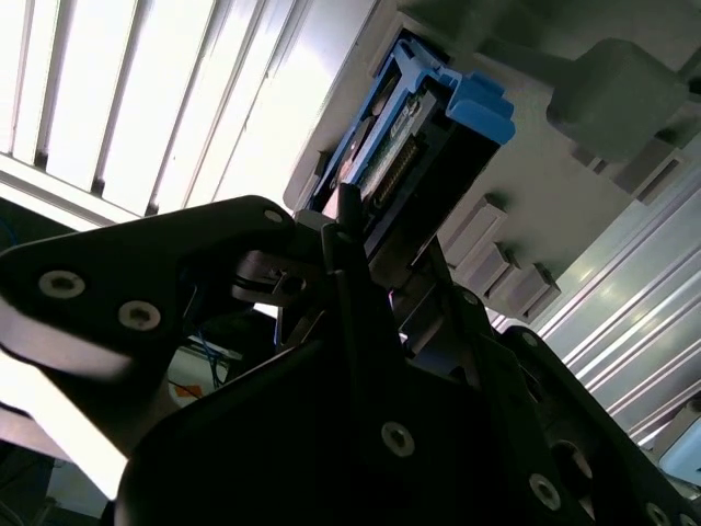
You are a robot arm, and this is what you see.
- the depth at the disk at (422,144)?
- 12.7 centimeters
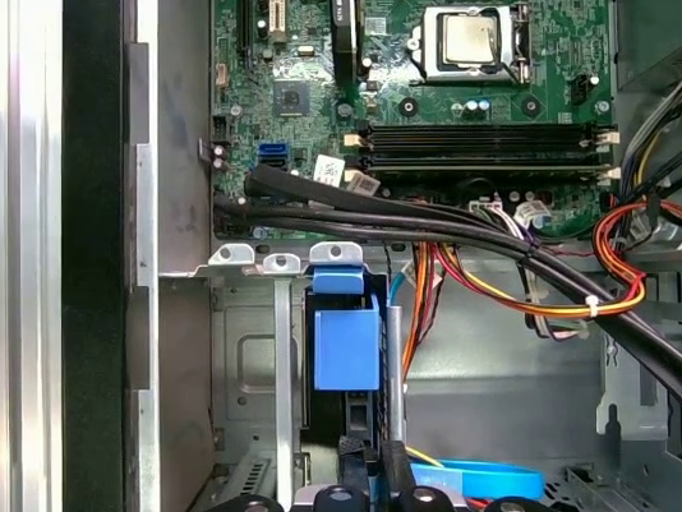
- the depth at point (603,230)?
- 27.8 centimeters
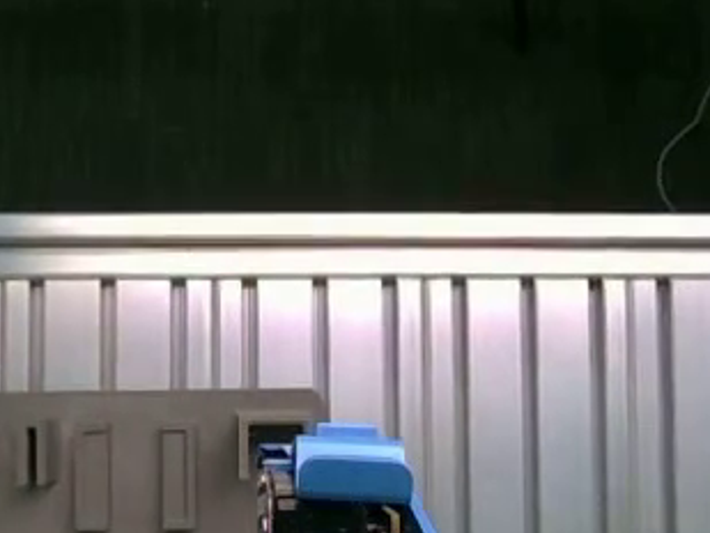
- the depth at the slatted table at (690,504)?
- 52.6 centimeters
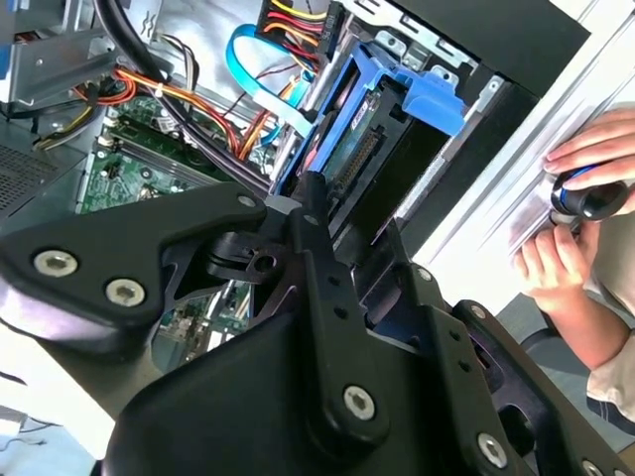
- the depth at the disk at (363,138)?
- 13.4 centimeters
